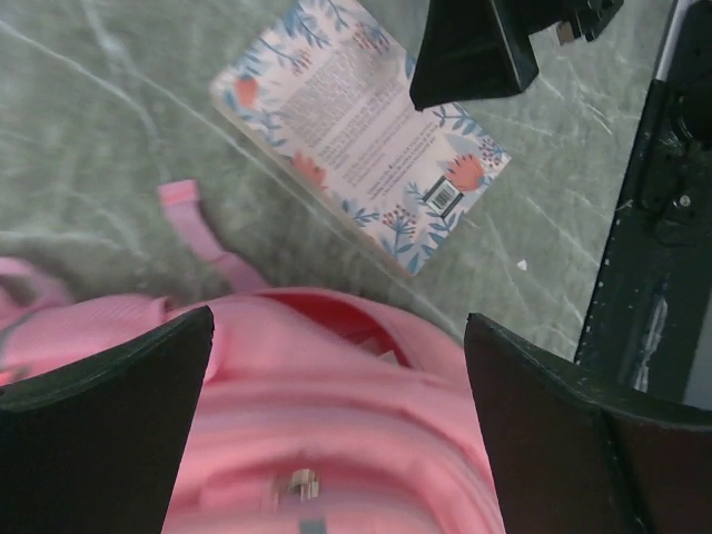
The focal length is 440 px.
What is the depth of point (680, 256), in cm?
39.5
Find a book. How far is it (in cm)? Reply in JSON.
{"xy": [317, 89], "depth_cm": 31.6}
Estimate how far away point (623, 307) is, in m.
0.389
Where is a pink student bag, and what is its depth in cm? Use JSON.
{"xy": [335, 423], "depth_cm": 17.8}
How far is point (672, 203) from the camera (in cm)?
38.6
